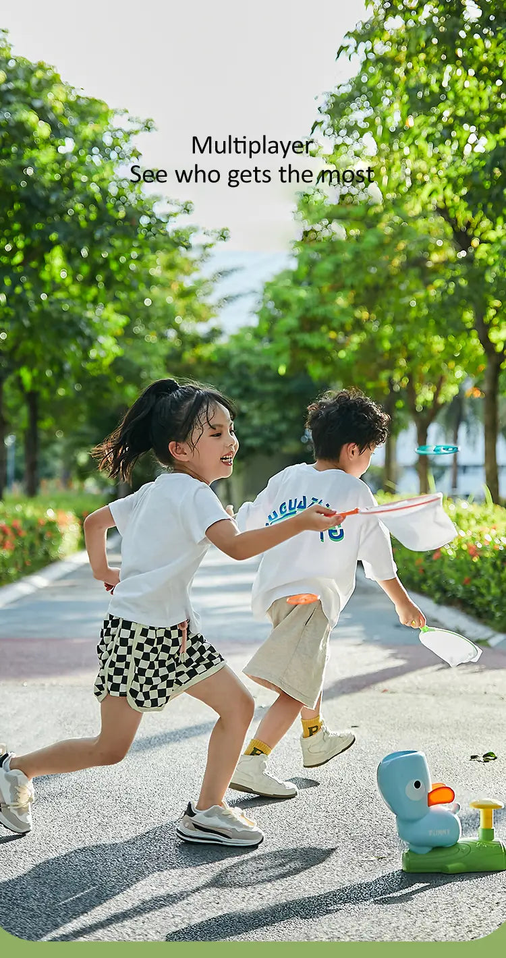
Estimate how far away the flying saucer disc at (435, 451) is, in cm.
344.7
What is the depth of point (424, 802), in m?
3.355
